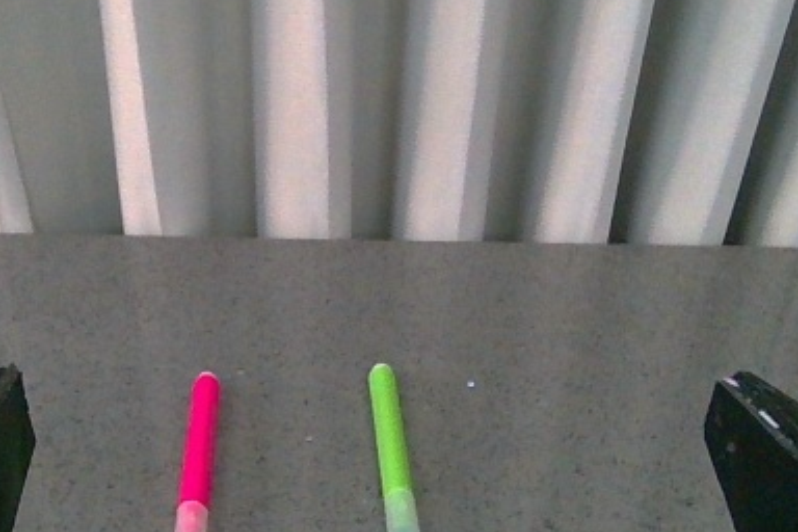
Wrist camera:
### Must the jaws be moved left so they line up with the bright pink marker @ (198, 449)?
yes

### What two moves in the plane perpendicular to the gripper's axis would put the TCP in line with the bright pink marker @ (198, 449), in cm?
6 centimetres left, then 27 centimetres down

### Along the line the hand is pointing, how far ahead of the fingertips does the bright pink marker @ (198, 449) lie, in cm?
25 centimetres

